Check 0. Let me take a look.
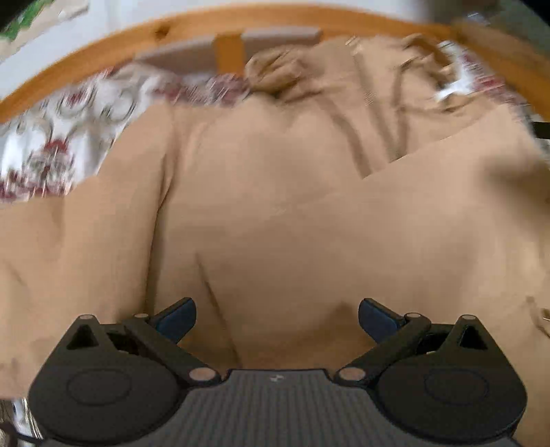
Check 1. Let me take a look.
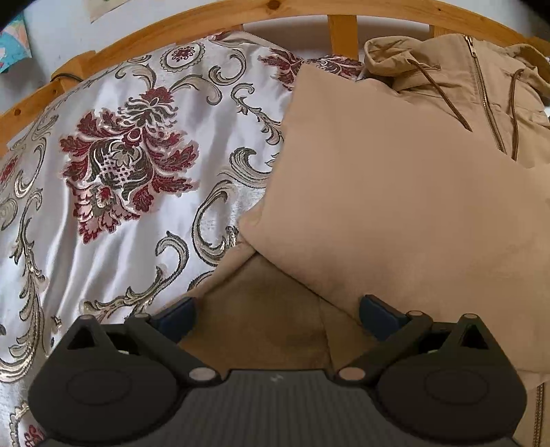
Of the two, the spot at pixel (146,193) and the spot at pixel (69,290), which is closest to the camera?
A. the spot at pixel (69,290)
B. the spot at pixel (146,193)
A.
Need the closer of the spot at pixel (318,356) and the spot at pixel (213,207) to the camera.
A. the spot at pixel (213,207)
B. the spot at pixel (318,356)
B.
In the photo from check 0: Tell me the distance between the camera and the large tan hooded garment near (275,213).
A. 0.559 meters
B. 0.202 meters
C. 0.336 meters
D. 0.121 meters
B.
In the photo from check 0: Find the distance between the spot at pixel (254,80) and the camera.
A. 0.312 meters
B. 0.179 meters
A.
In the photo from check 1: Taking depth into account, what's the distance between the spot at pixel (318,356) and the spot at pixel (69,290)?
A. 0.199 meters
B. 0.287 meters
A.
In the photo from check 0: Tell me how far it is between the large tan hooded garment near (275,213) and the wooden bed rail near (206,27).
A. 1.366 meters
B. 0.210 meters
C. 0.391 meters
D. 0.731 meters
C.
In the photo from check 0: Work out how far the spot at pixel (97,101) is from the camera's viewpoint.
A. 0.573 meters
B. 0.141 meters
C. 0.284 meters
C.
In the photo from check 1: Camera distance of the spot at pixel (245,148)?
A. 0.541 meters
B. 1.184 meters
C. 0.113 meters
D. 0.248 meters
D.
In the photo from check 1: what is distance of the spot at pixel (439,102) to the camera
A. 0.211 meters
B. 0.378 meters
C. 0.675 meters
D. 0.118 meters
A.
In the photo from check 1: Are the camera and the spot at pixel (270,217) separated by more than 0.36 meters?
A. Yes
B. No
B.
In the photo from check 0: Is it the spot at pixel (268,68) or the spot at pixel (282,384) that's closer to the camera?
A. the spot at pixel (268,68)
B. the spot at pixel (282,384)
B.
